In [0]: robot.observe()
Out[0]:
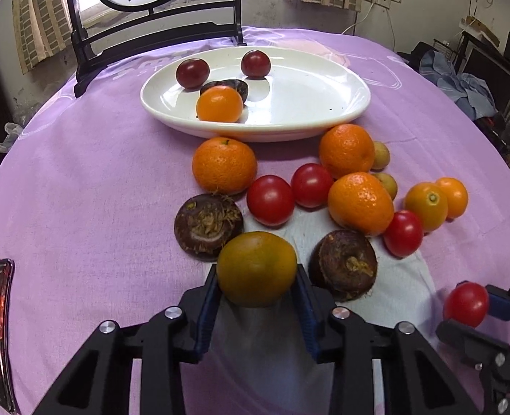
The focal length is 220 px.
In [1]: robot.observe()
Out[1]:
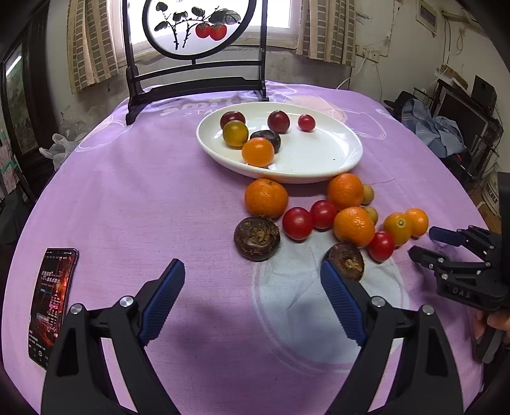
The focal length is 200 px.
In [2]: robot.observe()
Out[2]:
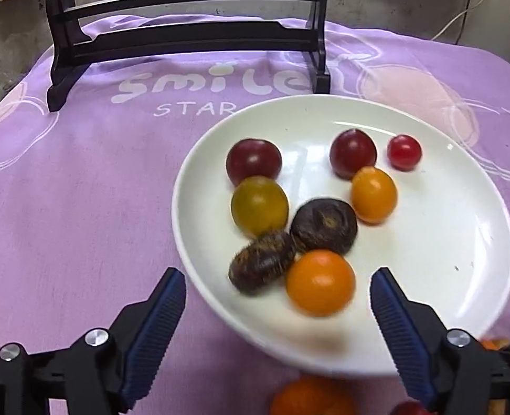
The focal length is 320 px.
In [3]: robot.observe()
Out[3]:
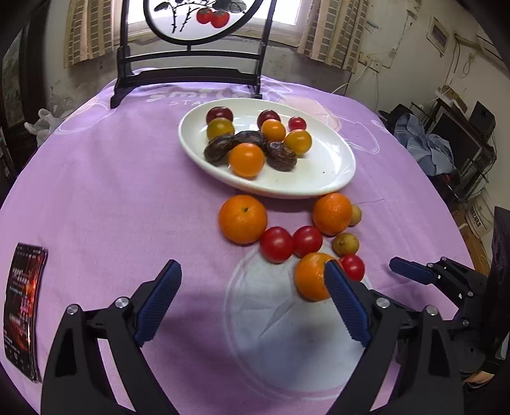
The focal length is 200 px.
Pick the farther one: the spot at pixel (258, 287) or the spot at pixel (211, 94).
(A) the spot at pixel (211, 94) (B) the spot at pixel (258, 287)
A
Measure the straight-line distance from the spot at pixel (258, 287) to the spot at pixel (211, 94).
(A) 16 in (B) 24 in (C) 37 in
A
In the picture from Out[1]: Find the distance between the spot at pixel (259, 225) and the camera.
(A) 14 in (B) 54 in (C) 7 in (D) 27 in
C
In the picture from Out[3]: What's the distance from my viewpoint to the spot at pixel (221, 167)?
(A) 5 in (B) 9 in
B
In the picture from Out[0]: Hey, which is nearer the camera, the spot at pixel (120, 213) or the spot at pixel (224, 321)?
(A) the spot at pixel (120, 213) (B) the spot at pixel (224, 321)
B
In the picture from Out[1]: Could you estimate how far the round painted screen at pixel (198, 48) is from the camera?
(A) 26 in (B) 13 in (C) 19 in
B
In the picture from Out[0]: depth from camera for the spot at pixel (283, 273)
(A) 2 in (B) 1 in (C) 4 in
C
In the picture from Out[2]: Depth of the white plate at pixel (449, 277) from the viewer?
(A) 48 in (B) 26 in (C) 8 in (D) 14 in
C
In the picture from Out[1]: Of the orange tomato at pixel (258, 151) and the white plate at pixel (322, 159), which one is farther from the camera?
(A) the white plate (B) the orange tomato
A
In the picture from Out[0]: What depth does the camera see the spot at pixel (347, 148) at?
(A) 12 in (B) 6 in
B
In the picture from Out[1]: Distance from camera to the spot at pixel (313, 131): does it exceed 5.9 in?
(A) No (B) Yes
B
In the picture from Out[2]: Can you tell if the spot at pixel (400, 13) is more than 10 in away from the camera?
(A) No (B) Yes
B
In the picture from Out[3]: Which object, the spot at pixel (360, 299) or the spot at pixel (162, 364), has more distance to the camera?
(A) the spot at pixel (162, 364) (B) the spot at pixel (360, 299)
A
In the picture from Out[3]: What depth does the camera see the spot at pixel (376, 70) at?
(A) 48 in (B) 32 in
B
